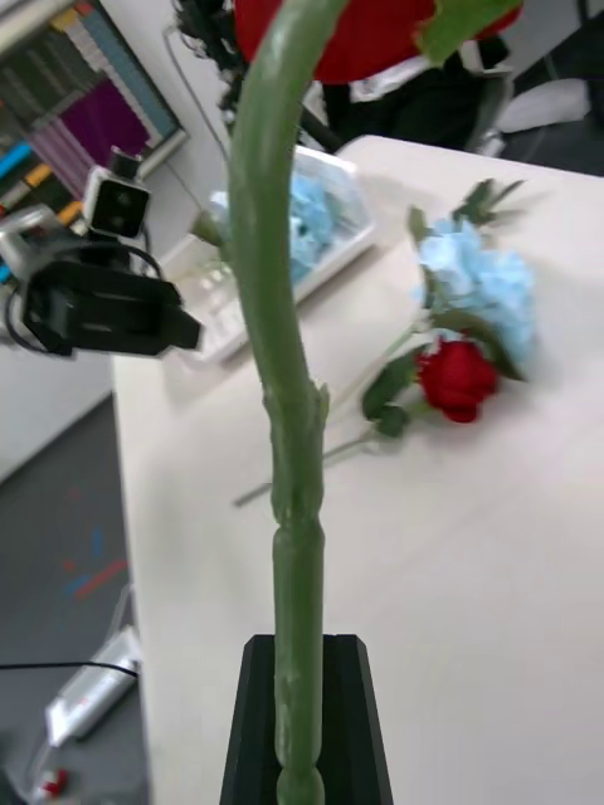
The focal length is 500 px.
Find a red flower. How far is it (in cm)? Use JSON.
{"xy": [458, 379], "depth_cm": 43.3}
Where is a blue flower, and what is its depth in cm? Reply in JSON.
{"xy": [503, 292], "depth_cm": 42.0}
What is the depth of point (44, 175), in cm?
176.1
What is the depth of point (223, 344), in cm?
73.2
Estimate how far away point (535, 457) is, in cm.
40.5
